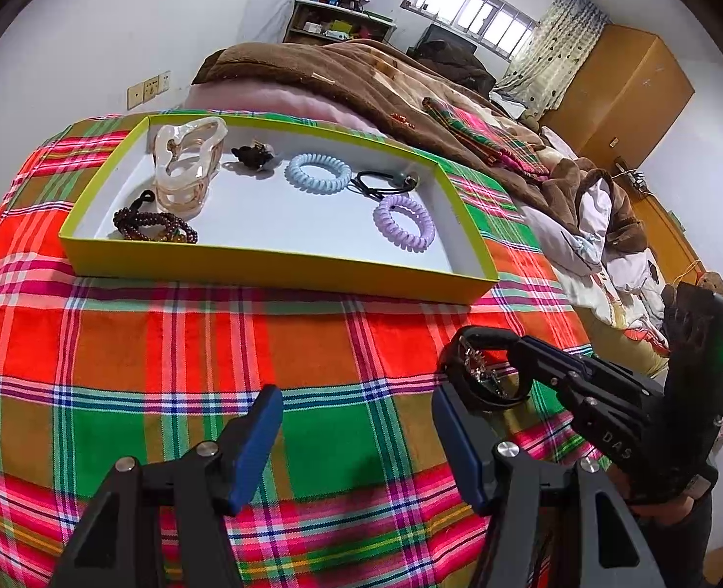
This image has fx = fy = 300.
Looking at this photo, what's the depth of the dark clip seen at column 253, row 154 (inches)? 8.0 in
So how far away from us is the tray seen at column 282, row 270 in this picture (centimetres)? 14.9 cm
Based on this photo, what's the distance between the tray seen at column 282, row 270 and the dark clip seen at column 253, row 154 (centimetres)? 11.9 cm
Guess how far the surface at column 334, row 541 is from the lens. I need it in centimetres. 9.9 cm
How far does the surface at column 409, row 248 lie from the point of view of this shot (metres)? 0.225 m
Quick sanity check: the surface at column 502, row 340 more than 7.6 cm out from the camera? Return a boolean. True
